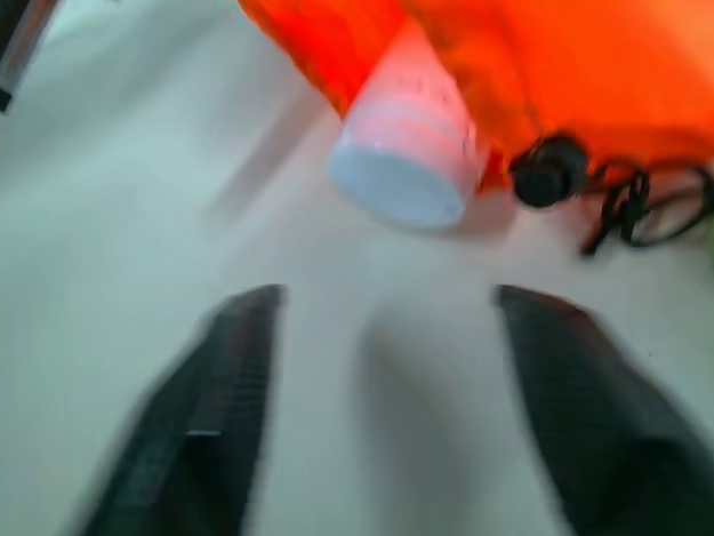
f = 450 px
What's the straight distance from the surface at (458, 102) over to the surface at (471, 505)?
9.1 centimeters
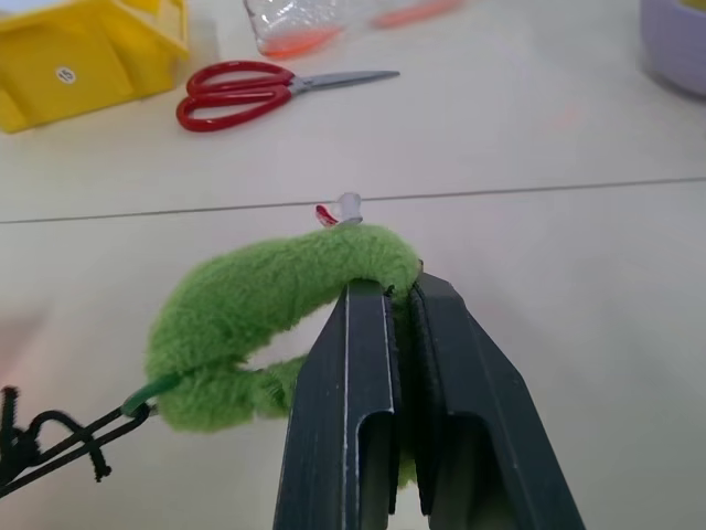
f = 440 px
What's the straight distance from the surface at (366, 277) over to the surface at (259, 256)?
2.4 centimeters
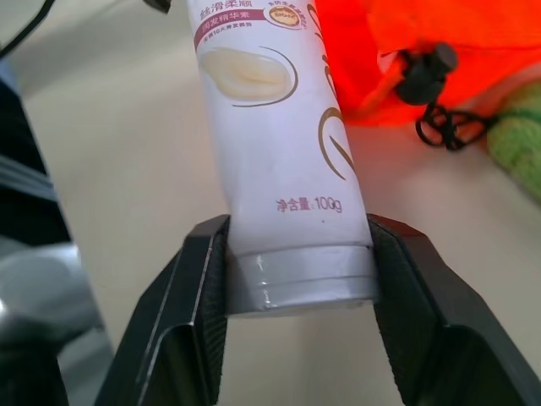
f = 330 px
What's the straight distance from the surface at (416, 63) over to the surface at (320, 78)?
4.1 centimeters
